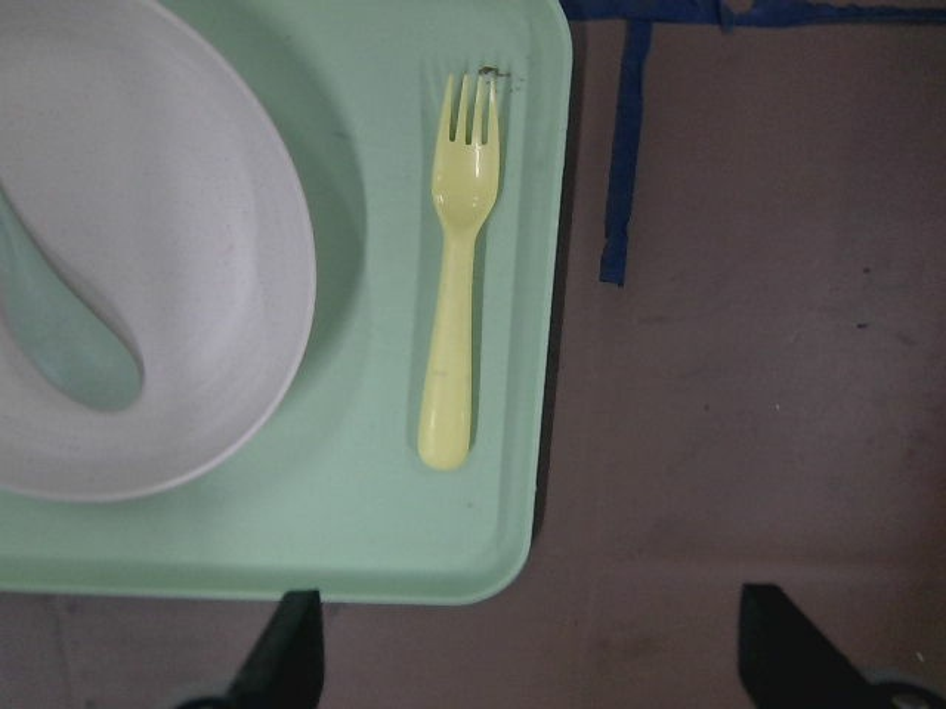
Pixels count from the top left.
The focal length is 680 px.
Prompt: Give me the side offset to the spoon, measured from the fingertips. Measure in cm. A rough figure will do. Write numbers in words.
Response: Left: eighteen centimetres.

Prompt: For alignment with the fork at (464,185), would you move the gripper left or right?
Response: Left.

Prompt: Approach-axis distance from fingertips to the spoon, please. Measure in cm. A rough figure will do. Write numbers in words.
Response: Twelve centimetres.

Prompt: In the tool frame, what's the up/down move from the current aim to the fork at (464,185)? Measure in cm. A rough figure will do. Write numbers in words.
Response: Up: eleven centimetres.

